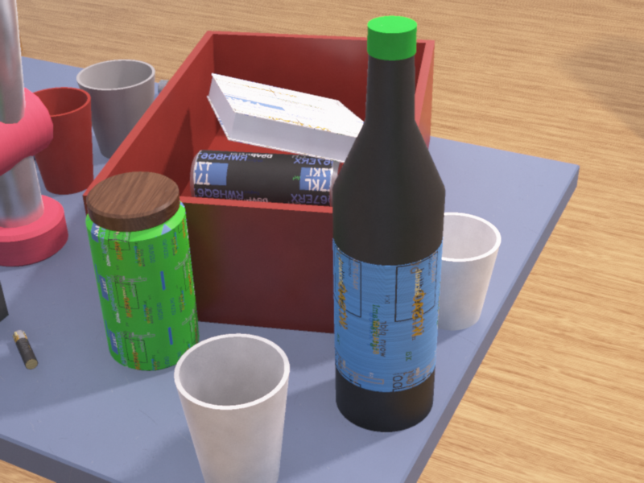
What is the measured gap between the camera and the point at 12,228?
35.04 inches

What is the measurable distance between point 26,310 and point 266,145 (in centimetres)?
26.0

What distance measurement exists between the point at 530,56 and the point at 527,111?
17.74 inches

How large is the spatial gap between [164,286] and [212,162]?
0.170 m

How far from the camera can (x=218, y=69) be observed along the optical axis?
1.097 m

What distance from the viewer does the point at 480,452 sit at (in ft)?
5.602

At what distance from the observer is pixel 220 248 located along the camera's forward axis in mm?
774

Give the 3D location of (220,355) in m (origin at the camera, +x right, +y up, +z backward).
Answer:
(-0.070, -0.079, -0.651)

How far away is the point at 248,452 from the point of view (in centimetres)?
61.5

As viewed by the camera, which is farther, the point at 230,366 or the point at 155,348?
the point at 155,348

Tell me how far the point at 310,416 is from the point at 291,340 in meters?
0.094

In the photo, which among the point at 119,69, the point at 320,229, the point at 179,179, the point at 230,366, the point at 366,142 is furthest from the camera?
the point at 119,69

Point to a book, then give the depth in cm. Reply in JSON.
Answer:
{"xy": [283, 119], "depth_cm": 82.2}

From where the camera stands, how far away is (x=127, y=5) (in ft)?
12.523

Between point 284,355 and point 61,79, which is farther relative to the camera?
point 61,79

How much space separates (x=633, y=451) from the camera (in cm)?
170.2

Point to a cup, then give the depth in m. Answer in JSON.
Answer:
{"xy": [239, 428], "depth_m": 0.599}

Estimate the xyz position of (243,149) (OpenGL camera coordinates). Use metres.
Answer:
(-0.090, 0.106, -1.087)

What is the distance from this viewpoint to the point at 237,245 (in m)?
0.770
